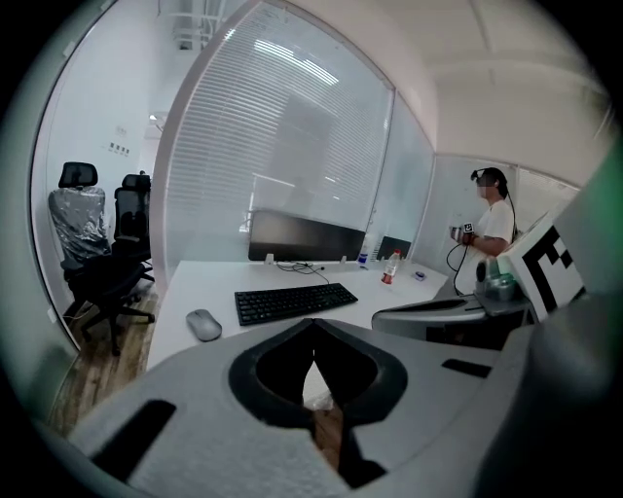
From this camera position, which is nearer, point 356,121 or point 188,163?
point 188,163

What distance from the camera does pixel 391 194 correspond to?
116.4 cm

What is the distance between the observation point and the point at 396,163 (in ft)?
3.575

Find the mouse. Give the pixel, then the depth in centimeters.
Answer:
(203, 325), 26.5 centimeters

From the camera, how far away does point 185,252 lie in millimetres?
525

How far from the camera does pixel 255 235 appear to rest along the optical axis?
63.8 cm

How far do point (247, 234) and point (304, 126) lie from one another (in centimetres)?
61.7

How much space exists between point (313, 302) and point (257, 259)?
1.181ft

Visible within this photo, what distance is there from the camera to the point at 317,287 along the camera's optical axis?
0.571m

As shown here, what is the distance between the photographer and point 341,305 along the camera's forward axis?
0.516 metres

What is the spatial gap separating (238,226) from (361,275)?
740 mm

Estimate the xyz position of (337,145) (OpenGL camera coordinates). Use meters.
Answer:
(0.153, 0.607, -0.750)

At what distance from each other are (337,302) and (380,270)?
71.1 centimetres

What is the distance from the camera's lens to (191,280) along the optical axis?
419 mm

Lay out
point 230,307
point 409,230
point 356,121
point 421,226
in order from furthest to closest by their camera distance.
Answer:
point 421,226 > point 409,230 > point 356,121 > point 230,307

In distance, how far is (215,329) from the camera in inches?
10.63

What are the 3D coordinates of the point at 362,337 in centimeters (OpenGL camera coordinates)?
(2.8, -4.9, -7.2)

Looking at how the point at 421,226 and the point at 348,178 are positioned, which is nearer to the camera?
the point at 348,178

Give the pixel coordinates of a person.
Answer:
(492, 229)
